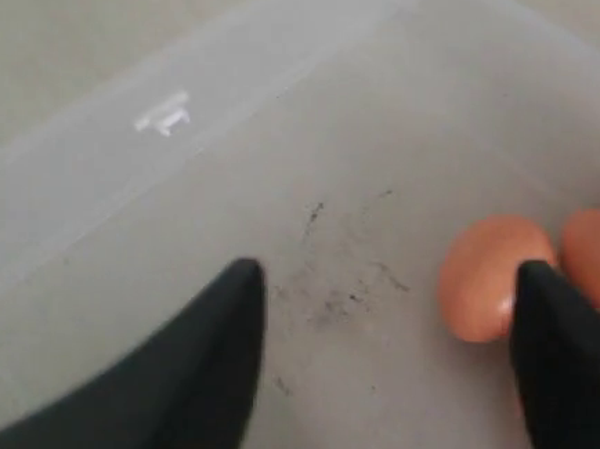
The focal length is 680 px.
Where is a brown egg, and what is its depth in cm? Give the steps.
Pixel: (479, 271)
Endpoints: (450, 330), (527, 220)
Apparent span = √((527 − 450)² + (330 − 220)²) = 134 px
Real span ≈ 5.8 cm
Depth = focal length × real span / apparent span = 680 × 5.8 / 134 = 29.4 cm
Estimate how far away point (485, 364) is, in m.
0.292
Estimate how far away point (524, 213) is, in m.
0.345
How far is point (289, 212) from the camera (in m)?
0.335
